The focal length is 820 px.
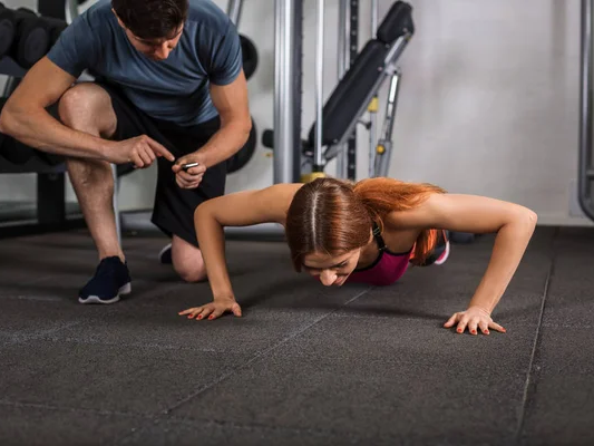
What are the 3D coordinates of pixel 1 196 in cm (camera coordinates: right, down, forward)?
(-174, -15, 480)

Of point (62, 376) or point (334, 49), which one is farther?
point (334, 49)

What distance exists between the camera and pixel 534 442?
979 millimetres

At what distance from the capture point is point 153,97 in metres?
2.15

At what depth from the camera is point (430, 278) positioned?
2454 millimetres

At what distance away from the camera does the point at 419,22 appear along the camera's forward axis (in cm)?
435

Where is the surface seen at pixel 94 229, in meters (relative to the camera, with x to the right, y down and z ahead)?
(-0.53, 0.02, 2.11)

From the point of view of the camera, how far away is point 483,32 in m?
4.29

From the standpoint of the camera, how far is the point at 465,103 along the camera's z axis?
4338mm

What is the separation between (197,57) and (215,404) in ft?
3.64

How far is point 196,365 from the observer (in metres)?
1.37

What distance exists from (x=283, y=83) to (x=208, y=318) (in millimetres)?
1402

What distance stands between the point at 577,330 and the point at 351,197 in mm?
557

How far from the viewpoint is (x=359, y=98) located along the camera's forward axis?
11.8 ft

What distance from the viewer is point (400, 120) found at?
4410 millimetres

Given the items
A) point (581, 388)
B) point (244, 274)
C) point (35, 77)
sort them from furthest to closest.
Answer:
point (244, 274), point (35, 77), point (581, 388)

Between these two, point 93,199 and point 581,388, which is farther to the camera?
point 93,199

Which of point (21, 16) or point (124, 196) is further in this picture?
point (124, 196)

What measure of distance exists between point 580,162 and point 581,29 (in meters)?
0.63

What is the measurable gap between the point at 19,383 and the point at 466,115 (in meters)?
3.46

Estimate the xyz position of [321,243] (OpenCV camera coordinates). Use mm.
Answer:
(45, 38, 1485)

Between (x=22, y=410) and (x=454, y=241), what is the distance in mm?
2591

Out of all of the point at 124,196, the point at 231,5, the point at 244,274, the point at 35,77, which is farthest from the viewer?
the point at 124,196
